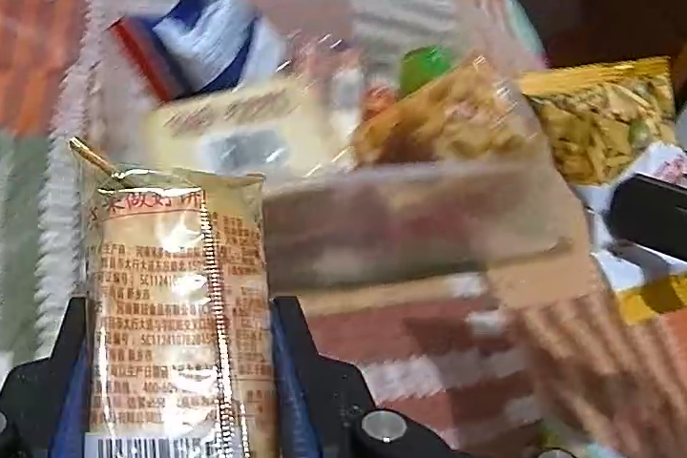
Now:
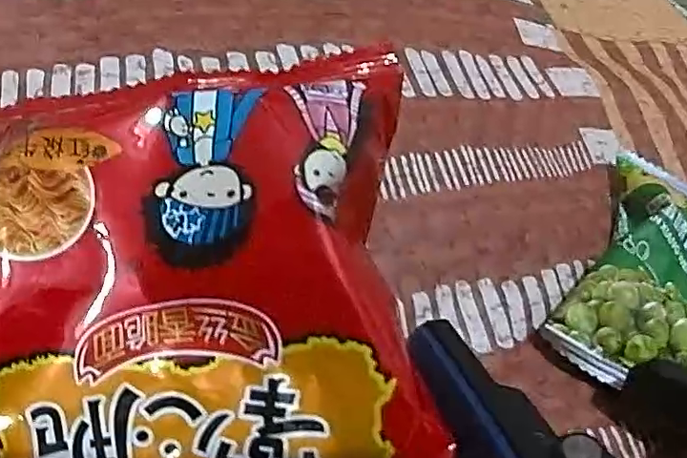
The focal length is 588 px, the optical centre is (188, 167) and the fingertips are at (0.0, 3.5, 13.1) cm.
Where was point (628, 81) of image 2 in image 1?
[556, 341]
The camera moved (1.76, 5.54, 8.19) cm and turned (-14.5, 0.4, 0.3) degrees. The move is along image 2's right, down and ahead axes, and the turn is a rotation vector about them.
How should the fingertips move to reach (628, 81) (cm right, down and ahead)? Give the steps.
Match in image 1: (556, 341)
Lens distortion: too large to triangulate
Estimated depth ≈ 17.0 cm
Right of the camera ≈ 16.2 cm
Down from the camera ≈ -3.1 cm
Offset = (right, down, depth) - fingertips = (16.2, -3.1, 17.0) - (0.0, 3.5, 13.1) = (16.2, -6.6, 3.9) cm
Between the fingers? no
